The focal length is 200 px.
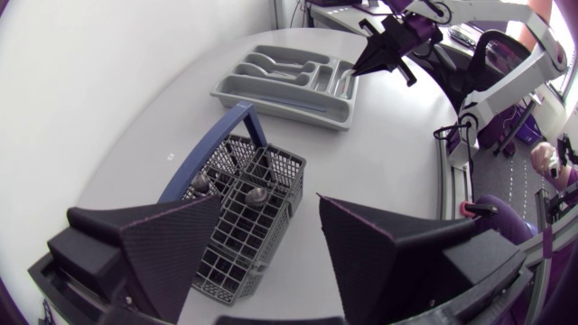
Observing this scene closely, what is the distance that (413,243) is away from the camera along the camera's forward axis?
0.121ft

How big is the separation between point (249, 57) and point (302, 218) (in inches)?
19.83

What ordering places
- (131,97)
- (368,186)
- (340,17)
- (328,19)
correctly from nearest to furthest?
(368,186)
(131,97)
(340,17)
(328,19)

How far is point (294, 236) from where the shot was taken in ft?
1.082

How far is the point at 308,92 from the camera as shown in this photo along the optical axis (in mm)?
487

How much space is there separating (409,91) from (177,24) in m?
0.843

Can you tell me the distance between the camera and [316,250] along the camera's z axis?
1.022 ft

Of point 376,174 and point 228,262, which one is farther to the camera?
point 376,174

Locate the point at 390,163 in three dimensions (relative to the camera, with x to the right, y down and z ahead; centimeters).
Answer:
(23.7, 3.6, 39.5)

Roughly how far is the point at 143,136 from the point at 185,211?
57.8 centimetres

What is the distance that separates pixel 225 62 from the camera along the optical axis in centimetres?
70.0

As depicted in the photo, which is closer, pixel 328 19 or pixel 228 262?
pixel 228 262

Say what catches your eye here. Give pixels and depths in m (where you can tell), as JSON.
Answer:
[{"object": "organizer", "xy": [270, 99]}, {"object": "basket", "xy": [244, 225], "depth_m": 0.234}]

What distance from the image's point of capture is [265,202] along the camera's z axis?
0.242 meters

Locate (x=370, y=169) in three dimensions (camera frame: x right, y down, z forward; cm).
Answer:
(18.6, 4.6, 39.3)

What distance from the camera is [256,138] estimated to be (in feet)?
0.931

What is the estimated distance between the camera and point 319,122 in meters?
0.436

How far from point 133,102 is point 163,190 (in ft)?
1.223
